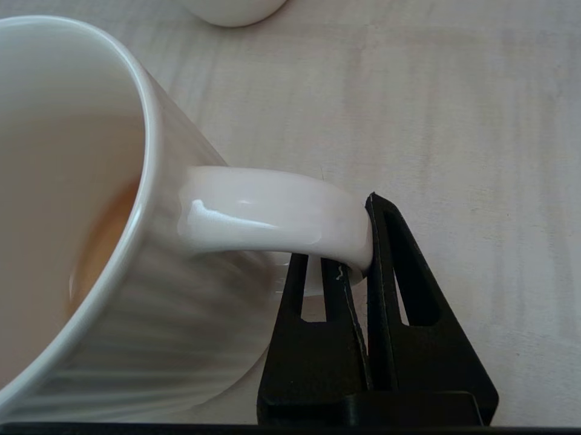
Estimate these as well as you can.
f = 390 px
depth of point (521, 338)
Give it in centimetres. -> I'd estimate 12.6 centimetres.
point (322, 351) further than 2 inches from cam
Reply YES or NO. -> YES
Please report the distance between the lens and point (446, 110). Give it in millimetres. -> 158 millimetres.
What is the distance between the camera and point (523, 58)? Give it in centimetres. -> 15.6 centimetres or so.
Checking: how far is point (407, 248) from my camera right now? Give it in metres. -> Its depth is about 0.098 metres.
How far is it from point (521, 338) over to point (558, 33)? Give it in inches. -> Best guess: 5.1 inches.
